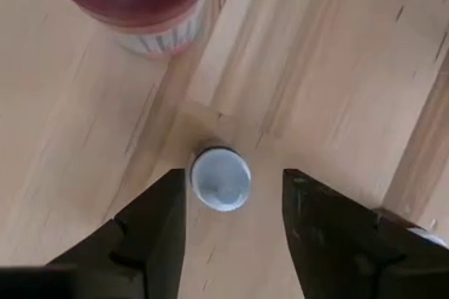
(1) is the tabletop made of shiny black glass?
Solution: no, the tabletop looks like light-coloured wood.
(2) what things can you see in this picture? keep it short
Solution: black gripper fingers, small white-topped object, reddish container, part of another white-topped object, wooden surface
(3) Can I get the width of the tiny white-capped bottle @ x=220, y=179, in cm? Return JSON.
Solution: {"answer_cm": 1.9}
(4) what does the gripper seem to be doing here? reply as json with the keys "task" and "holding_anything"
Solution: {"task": "lining up to grasp the small round-topped object between the fingers", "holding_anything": false}
